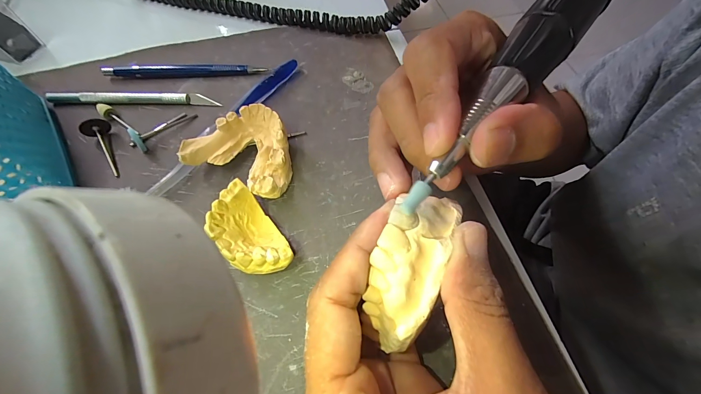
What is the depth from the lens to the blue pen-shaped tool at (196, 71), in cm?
24.8
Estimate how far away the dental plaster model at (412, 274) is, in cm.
10.8
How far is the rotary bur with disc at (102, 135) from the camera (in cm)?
20.8
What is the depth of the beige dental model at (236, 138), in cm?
19.5
